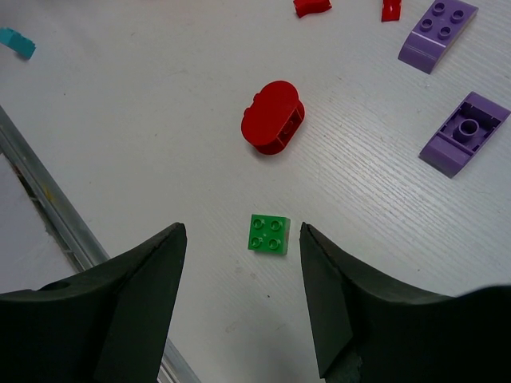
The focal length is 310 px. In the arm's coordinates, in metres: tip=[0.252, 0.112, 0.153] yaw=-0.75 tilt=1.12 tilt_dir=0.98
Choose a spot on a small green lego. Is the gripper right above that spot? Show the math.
Small green lego: at (269, 233)
Going straight down, the gripper lands at: (296, 246)
Gap right in the image ≈ -0.020 m
Gap up in the image ≈ 0.010 m
Image right, in the arm's axes = (cos(yaw), sin(yaw)) = (cos(-0.75), sin(-0.75)) = (0.732, -0.682)
Image up, in the arm's axes = (-sin(yaw), cos(yaw)) = (0.682, 0.732)
Move = gap right × image right + gap up × image up = -0.020 × (0.732, -0.682) + 0.010 × (0.682, 0.732) = (-0.008, 0.021) m
Goal = tip + move = (0.252, 0.112) + (-0.008, 0.021) = (0.244, 0.133) m
Length of the move = √((-0.008)² + 0.021²) = 0.022 m
Lined up (within 0.02 m)? 0.022 ≥ 0.02, so no
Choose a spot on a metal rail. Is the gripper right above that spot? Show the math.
Metal rail: at (48, 207)
Going straight down, the gripper lands at: (296, 246)
Gap right in the image ≈ -0.317 m
Gap up in the image ≈ 0.048 m
Image right, in the arm's axes = (cos(yaw), sin(yaw)) = (cos(-0.75), sin(-0.75)) = (0.732, -0.682)
Image up, in the arm's axes = (-sin(yaw), cos(yaw)) = (0.682, 0.732)
Move = gap right × image right + gap up × image up = -0.317 × (0.732, -0.682) + 0.048 × (0.682, 0.732) = (-0.199, 0.251) m
Goal = tip + move = (0.252, 0.112) + (-0.199, 0.251) = (0.053, 0.363) m
Length of the move = √((-0.199)² + 0.251²) = 0.320 m
Lined up (within 0.02 m)? 0.320 ≥ 0.02, so no
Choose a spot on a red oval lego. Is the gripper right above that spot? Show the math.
Red oval lego: at (272, 126)
Going straight down, the gripper lands at: (296, 246)
Gap right in the image ≈ -0.013 m
Gap up in the image ≈ 0.101 m
Image right, in the arm's axes = (cos(yaw), sin(yaw)) = (cos(-0.75), sin(-0.75)) = (0.732, -0.682)
Image up, in the arm's axes = (-sin(yaw), cos(yaw)) = (0.682, 0.732)
Move = gap right × image right + gap up × image up = -0.013 × (0.732, -0.682) + 0.101 × (0.682, 0.732) = (0.059, 0.083) m
Goal = tip + move = (0.252, 0.112) + (0.059, 0.083) = (0.311, 0.195) m
Length of the move = √(0.059² + 0.083²) = 0.102 m
Lined up (within 0.02 m)? 0.102 ≥ 0.02, so no
